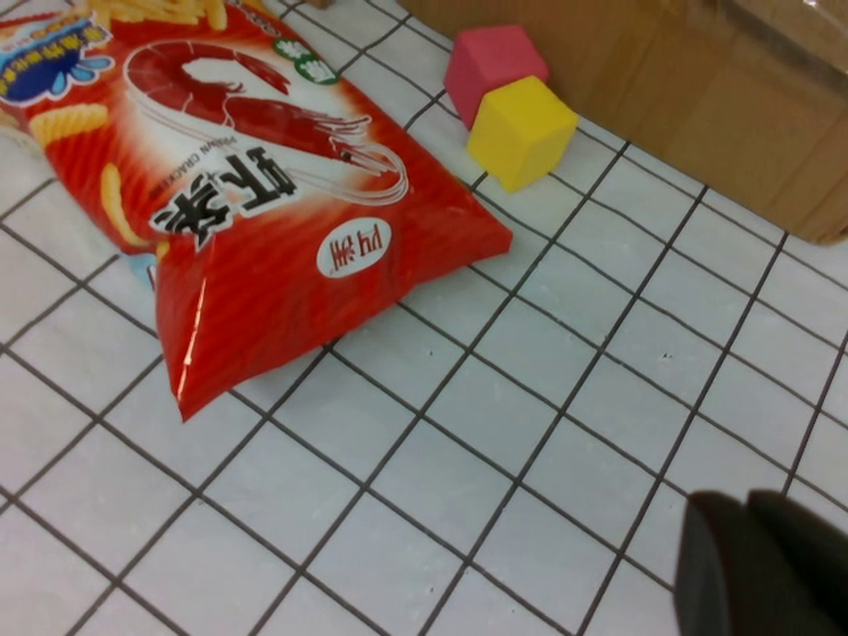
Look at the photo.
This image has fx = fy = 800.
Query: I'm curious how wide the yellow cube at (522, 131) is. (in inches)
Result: 1.8 in
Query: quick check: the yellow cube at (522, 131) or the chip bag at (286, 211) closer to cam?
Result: The chip bag
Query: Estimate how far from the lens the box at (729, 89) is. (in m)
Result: 0.374 m
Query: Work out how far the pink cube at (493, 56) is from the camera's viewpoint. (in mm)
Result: 387 mm
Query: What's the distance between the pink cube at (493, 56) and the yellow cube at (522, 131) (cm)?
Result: 4.7 cm
